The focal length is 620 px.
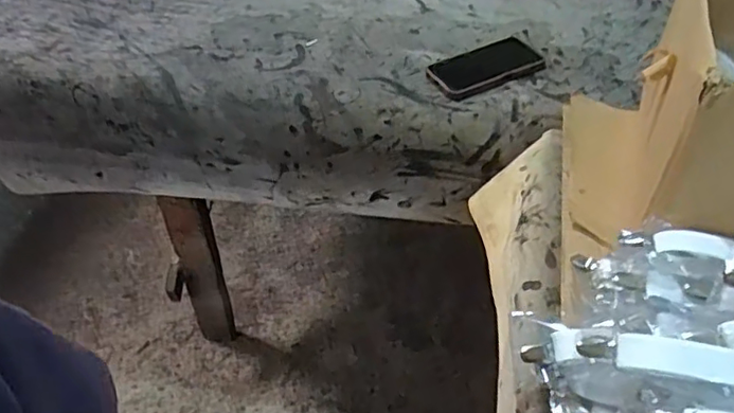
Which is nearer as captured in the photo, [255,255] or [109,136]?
[109,136]

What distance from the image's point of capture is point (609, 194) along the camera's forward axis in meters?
0.657

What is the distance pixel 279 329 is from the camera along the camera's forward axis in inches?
59.28

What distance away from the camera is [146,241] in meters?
1.733

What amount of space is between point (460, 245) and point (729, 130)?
1.110m

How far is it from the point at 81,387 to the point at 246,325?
1248 millimetres

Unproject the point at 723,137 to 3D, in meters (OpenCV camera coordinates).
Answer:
(0.273, -0.053, 0.469)

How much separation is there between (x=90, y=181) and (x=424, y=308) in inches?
31.44

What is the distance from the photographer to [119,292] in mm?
1609

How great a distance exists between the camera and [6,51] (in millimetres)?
944

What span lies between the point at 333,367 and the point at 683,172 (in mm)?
1049

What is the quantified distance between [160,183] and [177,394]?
62.7 cm

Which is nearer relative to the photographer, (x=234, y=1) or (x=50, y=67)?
(x=50, y=67)

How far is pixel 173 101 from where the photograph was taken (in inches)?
35.59

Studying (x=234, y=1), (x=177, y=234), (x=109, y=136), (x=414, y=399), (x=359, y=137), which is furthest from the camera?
(x=414, y=399)

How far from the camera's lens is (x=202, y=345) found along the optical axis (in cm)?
148.9

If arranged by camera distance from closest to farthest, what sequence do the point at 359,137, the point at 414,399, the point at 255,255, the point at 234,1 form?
the point at 359,137
the point at 234,1
the point at 414,399
the point at 255,255

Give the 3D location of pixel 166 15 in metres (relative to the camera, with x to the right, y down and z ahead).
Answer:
(-0.331, -0.316, 1.026)

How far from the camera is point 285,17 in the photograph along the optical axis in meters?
1.012

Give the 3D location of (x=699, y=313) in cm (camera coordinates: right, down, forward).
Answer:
(26.3, 8.5, 48.7)

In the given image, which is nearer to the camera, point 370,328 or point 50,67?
point 50,67

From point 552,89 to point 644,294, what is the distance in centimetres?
43.7

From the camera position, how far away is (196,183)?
0.984m
